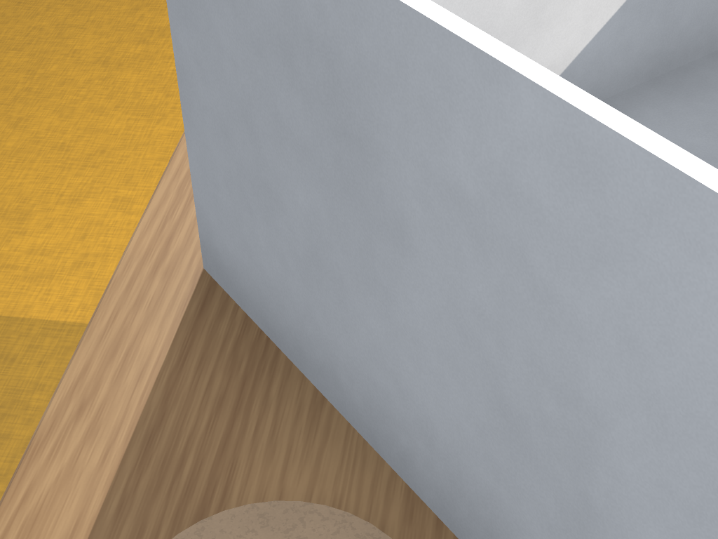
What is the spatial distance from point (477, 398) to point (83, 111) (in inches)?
84.03

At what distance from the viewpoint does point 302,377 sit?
15.94 inches

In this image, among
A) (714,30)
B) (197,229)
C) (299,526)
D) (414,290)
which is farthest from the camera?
(714,30)

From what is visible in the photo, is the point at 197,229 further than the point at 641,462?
Yes

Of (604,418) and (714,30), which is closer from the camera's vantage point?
(604,418)

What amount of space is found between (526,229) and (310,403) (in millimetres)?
162

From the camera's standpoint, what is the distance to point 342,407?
38.7 centimetres

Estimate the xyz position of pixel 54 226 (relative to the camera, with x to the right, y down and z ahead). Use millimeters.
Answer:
(-551, -78, 2015)

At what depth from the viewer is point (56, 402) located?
0.397 meters

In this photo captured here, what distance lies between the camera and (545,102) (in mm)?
231

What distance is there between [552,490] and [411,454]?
0.238 feet

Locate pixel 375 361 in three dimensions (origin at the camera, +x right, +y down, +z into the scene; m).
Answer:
(0.005, 0.029, 0.350)

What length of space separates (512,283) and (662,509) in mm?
62

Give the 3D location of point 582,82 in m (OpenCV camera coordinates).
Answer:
(0.105, -0.088, 0.526)

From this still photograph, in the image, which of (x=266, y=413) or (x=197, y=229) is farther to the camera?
(x=197, y=229)

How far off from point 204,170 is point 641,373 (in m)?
0.216

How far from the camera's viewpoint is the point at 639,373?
0.240m

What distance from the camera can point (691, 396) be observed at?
228 mm

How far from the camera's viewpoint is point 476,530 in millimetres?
336

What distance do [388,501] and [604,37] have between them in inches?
10.34

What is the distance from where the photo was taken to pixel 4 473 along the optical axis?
1.574 meters

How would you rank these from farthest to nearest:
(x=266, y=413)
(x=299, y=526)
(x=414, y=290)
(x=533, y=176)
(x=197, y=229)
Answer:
(x=197, y=229) > (x=266, y=413) > (x=299, y=526) > (x=414, y=290) > (x=533, y=176)

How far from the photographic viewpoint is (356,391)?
0.371 metres
